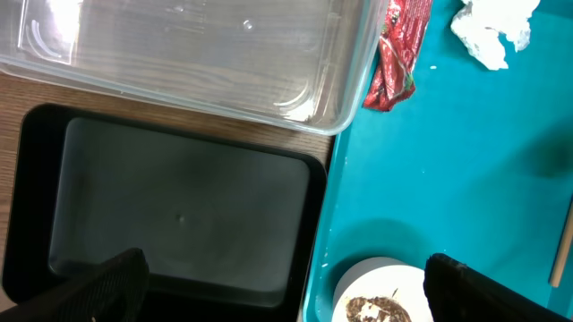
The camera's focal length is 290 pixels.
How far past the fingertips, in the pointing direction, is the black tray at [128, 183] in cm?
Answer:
18.7 cm
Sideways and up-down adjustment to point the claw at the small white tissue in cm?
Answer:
Right 18.9 cm / up 7.5 cm
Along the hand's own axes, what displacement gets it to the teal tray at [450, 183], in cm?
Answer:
Right 17.9 cm / down 8.8 cm / forward 20.2 cm
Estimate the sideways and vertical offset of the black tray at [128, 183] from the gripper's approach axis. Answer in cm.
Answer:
Left 16.3 cm / down 8.0 cm
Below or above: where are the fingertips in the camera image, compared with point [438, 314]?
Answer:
Above
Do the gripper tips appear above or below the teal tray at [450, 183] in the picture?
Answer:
Below
